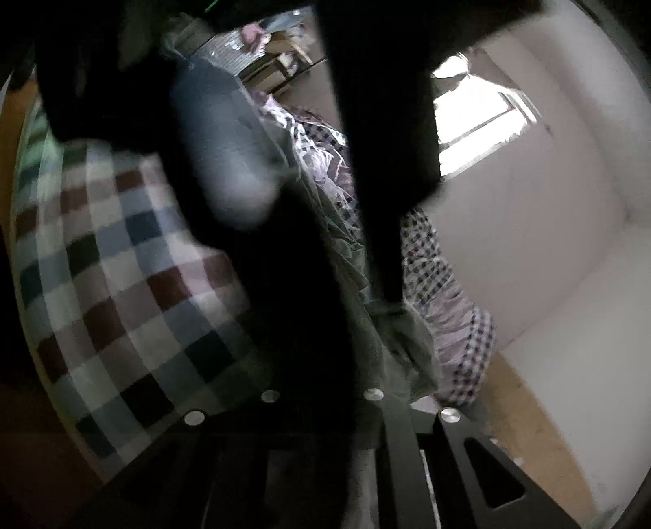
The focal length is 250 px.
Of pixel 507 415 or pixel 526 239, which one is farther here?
pixel 526 239

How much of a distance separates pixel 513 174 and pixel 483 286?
0.79 m

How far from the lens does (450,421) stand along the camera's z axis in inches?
2.77

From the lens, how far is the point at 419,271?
100.8 centimetres

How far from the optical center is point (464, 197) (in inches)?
50.55

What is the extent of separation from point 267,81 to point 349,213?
113.1 cm

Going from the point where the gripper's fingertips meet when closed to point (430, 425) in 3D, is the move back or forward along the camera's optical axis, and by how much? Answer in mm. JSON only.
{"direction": "back", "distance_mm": 54}

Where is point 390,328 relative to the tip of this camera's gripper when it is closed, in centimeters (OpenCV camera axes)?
(10.8, 3.6, 25.1)

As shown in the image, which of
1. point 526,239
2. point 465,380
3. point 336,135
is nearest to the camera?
point 465,380

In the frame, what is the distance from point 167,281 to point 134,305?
0.096ft

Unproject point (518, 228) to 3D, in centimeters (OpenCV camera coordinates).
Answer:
(127.3, -35.0, 121.7)

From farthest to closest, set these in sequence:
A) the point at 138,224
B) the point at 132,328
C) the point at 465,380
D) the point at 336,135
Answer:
the point at 336,135, the point at 465,380, the point at 138,224, the point at 132,328

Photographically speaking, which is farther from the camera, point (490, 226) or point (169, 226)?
point (490, 226)

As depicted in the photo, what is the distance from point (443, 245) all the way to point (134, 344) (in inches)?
60.23

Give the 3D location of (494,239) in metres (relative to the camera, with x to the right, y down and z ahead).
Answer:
(1.084, -0.265, 1.278)

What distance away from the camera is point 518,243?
1236 millimetres

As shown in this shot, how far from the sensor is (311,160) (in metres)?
0.79

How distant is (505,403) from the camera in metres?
0.92

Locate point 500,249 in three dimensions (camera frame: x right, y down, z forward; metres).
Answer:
(1.127, -0.206, 1.279)

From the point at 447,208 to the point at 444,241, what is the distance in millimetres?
201

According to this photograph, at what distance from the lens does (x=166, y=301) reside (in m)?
0.14

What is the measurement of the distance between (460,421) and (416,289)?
977mm

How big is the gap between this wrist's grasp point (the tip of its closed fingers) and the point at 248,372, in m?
0.06

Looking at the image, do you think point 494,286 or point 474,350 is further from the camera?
point 494,286

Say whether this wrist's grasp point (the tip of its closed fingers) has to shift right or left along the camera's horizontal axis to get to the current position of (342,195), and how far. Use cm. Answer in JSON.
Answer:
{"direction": "right", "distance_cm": 7.4}

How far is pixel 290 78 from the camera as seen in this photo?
1.24 meters

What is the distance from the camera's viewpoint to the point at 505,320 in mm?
1345
